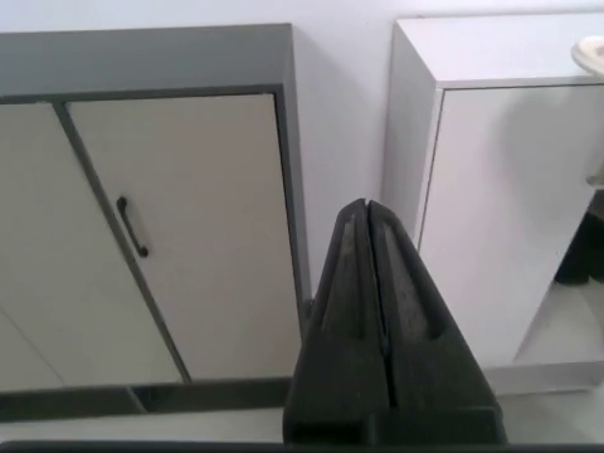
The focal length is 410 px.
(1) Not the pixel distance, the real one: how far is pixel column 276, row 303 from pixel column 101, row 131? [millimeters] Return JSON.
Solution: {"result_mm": 367}
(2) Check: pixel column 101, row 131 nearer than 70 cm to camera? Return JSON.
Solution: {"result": true}
